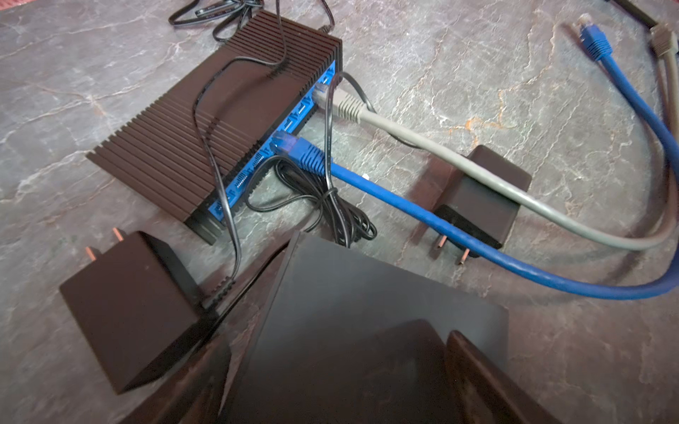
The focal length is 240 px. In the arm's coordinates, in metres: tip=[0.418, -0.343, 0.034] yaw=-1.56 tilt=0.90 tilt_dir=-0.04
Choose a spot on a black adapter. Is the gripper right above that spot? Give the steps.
Black adapter: pixel (128, 312)
Where the gripper would land: (330, 344)
Error right in the image ≈ -0.082 m
Error up in the image ≈ 0.012 m
Image right, in the arm's axes = (cos(yaw), sin(yaw)) = (cos(-1.56), sin(-1.56)) = (0.011, -1.000)
Image up, in the arm's axes = (-sin(yaw), cos(yaw)) = (1.000, 0.011)
Move = error right * image right + error up * image up = -0.082 * (0.011, -1.000) + 0.012 * (1.000, 0.011) = (0.011, 0.082) m
New position = tip + move = (0.418, -0.343) + (0.011, 0.082) = (0.429, -0.261) m
Length of the move = sqrt(0.011^2 + 0.082^2) = 0.083 m
Lined up (within 0.02 m)? 0.083 >= 0.02, so no
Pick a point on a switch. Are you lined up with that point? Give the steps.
Switch: pixel (165, 140)
Where the gripper would land: (330, 344)
Error right in the image ≈ -0.087 m
Error up in the image ≈ 0.088 m
Image right, in the arm's axes = (cos(yaw), sin(yaw)) = (cos(-1.56), sin(-1.56)) = (0.011, -1.000)
Image up, in the arm's axes = (-sin(yaw), cos(yaw)) = (1.000, 0.011)
Move = error right * image right + error up * image up = -0.087 * (0.011, -1.000) + 0.088 * (1.000, 0.011) = (0.087, 0.088) m
New position = tip + move = (0.418, -0.343) + (0.087, 0.088) = (0.505, -0.255) m
Length of the move = sqrt(0.087^2 + 0.088^2) = 0.124 m
Lined up (within 0.02 m)? 0.124 >= 0.02, so no
